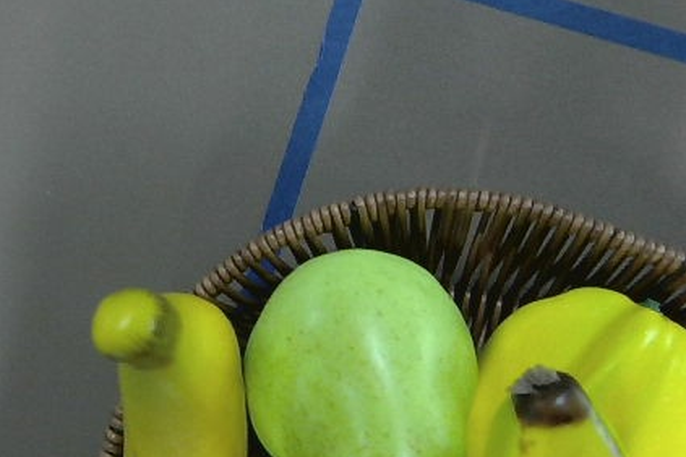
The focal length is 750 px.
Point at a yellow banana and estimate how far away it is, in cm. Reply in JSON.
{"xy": [171, 342], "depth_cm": 18.3}
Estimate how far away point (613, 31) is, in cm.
27.3
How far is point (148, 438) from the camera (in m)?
0.211
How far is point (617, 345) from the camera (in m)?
0.215
